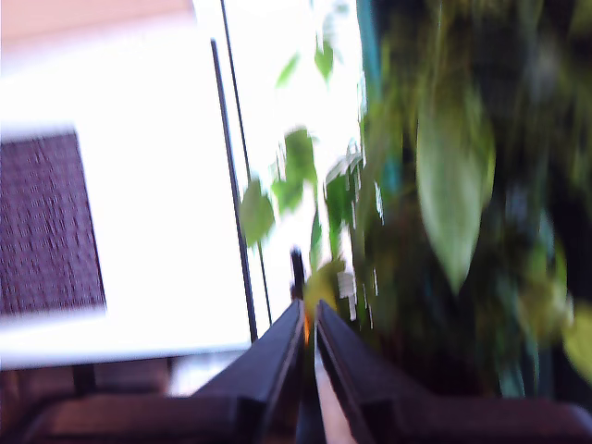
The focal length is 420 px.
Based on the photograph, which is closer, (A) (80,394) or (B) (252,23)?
(B) (252,23)

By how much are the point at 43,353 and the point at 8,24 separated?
352mm

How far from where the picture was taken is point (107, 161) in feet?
1.424

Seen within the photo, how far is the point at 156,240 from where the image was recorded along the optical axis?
44.1 centimetres

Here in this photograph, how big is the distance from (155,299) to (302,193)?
8.15 inches

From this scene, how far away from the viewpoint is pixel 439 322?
0.440m

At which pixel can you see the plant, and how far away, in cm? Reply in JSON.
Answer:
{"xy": [444, 185], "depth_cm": 20.3}

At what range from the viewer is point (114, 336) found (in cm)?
45.9

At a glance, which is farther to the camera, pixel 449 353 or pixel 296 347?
pixel 449 353

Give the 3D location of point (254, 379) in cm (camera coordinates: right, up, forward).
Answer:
(-0.9, -3.1, 8.3)

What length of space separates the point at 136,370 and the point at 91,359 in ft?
0.512

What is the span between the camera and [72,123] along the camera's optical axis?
0.432 meters

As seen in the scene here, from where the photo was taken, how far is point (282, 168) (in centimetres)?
48.8

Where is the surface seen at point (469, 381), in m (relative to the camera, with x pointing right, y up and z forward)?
(0.190, -0.181, 0.478)

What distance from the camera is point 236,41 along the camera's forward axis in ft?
1.530

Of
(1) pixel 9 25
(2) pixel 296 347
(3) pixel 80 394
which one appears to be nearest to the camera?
(2) pixel 296 347

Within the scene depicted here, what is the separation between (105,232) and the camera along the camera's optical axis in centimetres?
44.4

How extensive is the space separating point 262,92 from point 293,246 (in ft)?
0.650
